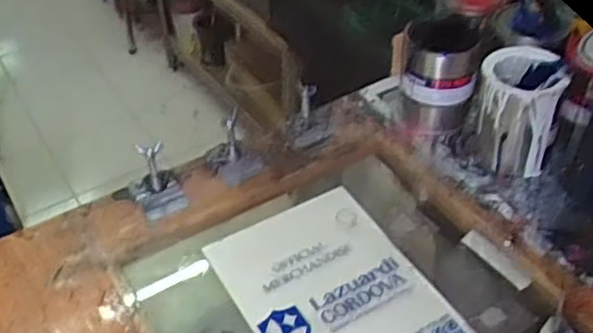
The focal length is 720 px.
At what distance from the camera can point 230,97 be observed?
201.1 centimetres

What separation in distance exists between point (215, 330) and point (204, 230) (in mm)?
547

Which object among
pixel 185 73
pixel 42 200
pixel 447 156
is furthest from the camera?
pixel 185 73

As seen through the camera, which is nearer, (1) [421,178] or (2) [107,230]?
(2) [107,230]

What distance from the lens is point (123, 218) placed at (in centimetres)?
90.8

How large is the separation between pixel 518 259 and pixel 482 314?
9.9 cm

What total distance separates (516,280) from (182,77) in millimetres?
1697

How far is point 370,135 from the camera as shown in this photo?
1.057m

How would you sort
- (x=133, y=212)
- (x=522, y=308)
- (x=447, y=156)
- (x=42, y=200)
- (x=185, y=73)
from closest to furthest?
(x=522, y=308), (x=133, y=212), (x=447, y=156), (x=42, y=200), (x=185, y=73)

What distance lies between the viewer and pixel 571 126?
955 millimetres

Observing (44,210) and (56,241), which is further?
(44,210)

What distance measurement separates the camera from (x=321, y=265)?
0.871 metres

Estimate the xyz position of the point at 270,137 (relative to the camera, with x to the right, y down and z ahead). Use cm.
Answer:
(-3.8, -4.2, 104.0)

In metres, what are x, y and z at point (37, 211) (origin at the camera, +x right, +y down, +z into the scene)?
(-0.725, 0.127, 2.015)

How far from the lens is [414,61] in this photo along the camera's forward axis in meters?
0.978

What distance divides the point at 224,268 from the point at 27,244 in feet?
0.805

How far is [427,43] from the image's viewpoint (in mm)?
965

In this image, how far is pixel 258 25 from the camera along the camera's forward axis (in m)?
1.717

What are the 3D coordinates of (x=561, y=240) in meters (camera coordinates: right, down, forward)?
(0.323, 0.091, 0.882)

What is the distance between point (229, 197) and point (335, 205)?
142 millimetres

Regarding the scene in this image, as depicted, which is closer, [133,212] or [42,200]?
[133,212]

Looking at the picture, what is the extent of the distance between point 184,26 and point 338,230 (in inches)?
55.96

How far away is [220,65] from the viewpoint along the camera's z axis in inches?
88.65
